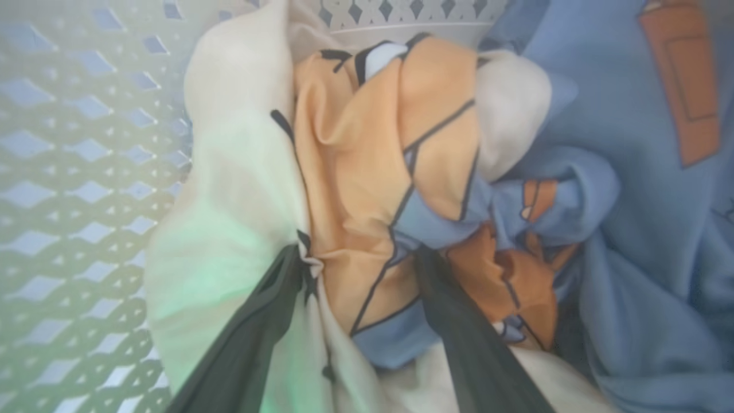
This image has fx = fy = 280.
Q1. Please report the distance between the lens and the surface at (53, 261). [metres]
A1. Roughly 0.078 meters

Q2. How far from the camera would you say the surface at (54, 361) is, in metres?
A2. Roughly 0.077 meters

